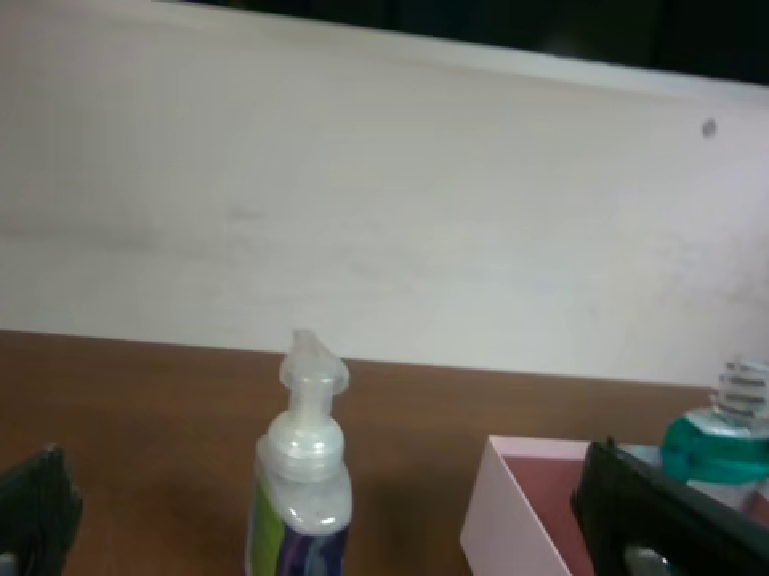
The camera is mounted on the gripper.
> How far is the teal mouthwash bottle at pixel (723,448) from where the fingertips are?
Looks like 337 mm.
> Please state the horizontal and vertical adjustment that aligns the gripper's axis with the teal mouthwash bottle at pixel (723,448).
It's 243 mm to the right and 157 mm down.
